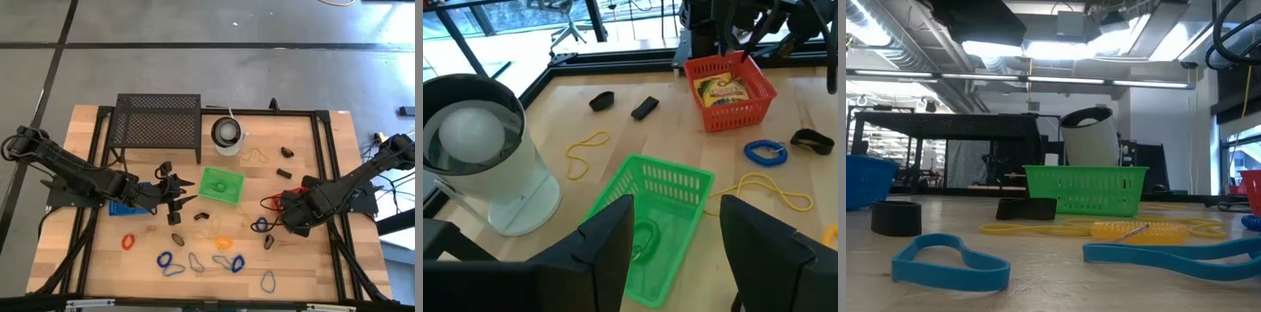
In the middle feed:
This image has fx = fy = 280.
From where this photo was taken, how far away is the blue coil @ column 766, row 153? Round it. -> 0.38 m
Depth estimate for the white cup-like container @ column 475, row 148, please. Round it. -> 0.29 m
Which one is closer up, the point at column 505, row 244 or the point at column 508, row 57? -> the point at column 505, row 244
Need depth of the green basket @ column 661, row 220 from the camera. Round it. -> 0.34 m
The green basket @ column 661, row 220 is how far from the blue coil @ column 766, row 153? Round it. -> 0.18 m
From the camera, how far is the point at column 604, row 77? Round it. -> 0.64 m
The point at column 641, row 130 from the white cup-like container @ column 475, row 148, distance? Round it. -> 0.26 m
